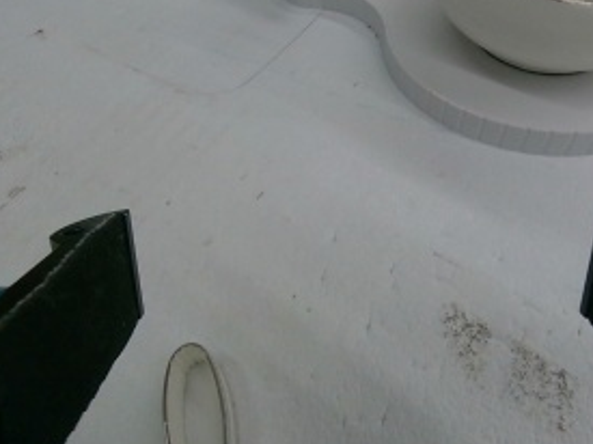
Judging by eye, pixel column 111, row 276 is 85 millimeters from the camera.
In this photo, of pixel column 307, row 225 and pixel column 300, row 31, the one closer to the camera is pixel column 307, row 225.
The distance between the lens and pixel column 425, row 132 is 230 millimeters.
Looking at pixel column 300, row 279 and pixel column 221, row 119, the one further back is pixel column 221, row 119.
Pixel column 425, row 132 lies at a distance from pixel column 300, row 279 of about 99 millimeters.
The distance from pixel column 111, row 276 to pixel column 300, row 31 is 243 millimeters.
